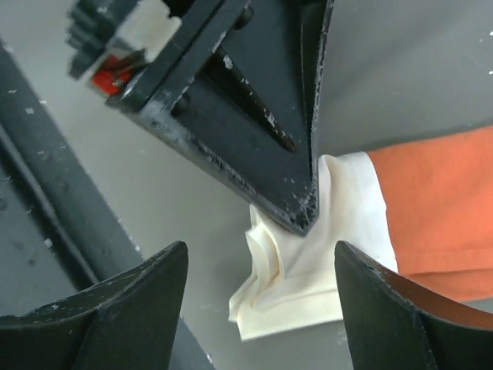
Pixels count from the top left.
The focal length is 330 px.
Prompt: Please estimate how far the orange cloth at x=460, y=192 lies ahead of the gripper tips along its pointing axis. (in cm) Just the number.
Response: 2.6

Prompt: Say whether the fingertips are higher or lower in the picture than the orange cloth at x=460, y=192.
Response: lower

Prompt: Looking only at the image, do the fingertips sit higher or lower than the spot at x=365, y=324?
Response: higher

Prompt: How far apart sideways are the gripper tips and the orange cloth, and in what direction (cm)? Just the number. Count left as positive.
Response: -9.7

